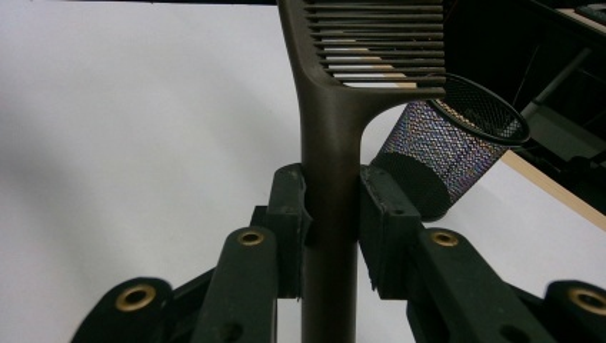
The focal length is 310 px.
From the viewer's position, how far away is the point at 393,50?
3.38 inches

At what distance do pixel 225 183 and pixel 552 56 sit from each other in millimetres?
1762

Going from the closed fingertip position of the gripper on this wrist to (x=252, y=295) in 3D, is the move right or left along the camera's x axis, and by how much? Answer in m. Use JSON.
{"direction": "left", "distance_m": 0.017}

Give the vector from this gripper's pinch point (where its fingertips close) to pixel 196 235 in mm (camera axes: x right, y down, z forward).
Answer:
(-78, 35, 90)

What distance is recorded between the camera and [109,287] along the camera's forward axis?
167mm

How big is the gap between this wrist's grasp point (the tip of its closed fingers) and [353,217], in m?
0.025

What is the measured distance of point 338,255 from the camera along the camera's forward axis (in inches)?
3.48

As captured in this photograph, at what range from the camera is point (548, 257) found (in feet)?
0.937

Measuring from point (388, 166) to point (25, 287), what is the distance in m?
0.249

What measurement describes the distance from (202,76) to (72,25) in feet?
0.484

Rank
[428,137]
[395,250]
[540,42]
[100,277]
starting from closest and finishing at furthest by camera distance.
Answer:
[395,250]
[100,277]
[428,137]
[540,42]

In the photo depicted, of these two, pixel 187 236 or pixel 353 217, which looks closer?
pixel 353 217

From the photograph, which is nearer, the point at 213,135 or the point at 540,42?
the point at 213,135

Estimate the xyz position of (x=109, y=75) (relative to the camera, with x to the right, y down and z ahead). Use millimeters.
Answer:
(-181, -90, 289)

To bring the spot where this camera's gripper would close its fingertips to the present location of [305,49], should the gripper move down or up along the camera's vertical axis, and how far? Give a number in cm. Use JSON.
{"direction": "up", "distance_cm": 3.9}

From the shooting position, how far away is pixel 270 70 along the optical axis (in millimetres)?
381

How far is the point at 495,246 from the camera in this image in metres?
0.276

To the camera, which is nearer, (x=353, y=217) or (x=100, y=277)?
(x=353, y=217)

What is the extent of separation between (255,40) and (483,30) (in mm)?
1605

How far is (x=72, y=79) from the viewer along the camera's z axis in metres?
0.271

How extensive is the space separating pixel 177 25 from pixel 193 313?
417 mm

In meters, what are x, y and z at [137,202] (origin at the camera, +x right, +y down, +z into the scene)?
(-0.110, 0.021, 0.208)

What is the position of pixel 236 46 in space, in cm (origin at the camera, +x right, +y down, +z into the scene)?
(-8.4, -16.0, 39.8)

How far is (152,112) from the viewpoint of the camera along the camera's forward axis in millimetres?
271

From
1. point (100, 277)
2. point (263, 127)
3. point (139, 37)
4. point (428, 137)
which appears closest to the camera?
point (100, 277)

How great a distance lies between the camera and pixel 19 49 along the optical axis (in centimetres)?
27.8

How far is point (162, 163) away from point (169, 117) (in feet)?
0.184
